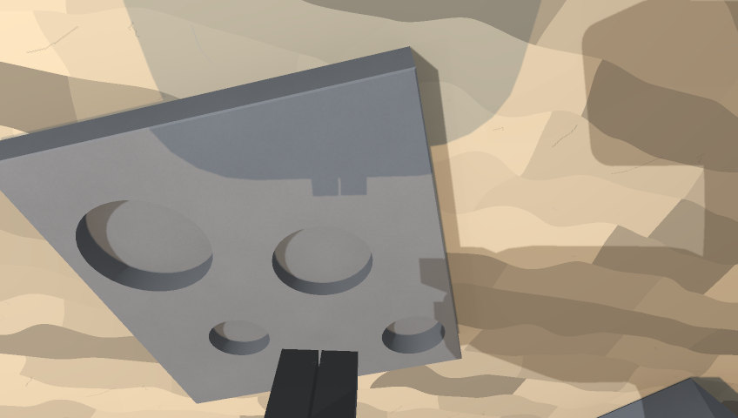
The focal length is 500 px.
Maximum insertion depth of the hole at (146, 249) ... 9 mm
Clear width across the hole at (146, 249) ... 42 mm
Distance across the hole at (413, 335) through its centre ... 26 mm
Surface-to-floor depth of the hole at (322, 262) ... 6 mm
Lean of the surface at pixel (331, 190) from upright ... 90°
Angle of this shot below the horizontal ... 49°
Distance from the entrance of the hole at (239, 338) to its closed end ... 6 mm
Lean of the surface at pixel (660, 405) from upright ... 0°
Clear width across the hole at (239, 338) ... 24 mm
